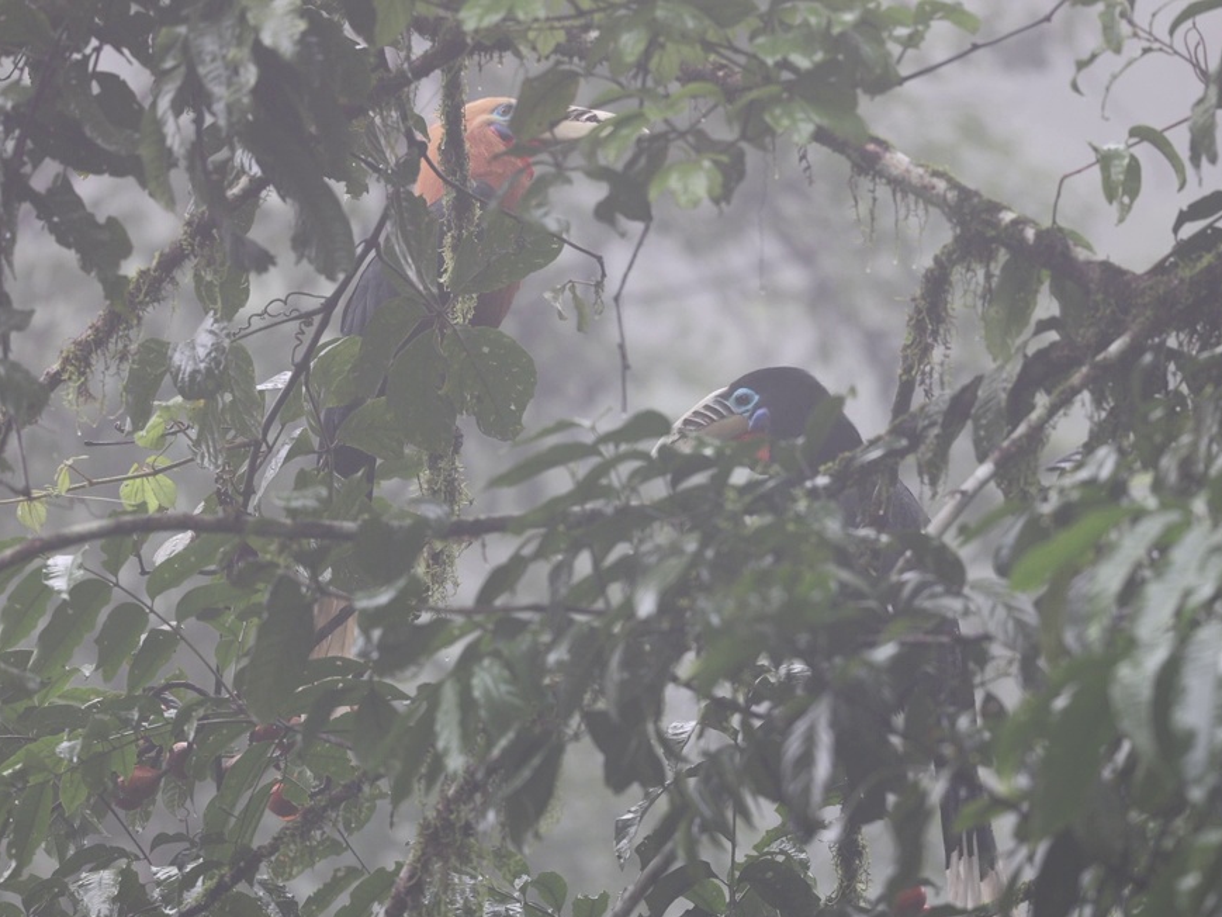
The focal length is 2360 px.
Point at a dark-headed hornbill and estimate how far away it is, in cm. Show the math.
Position in the image: (900, 512)
Opposite edges: (760, 372), (997, 890)
Size in pixels = sqrt((997 - 760)^2 + (890 - 372)^2) = 570 px
Actual size: about 88.0 cm
Distance = focal length * actual size / size in pixels = 2360 * 88.0 / 570 = 364.4 cm
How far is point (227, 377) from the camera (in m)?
2.54
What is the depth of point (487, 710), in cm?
206.3
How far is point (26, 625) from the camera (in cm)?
248.4
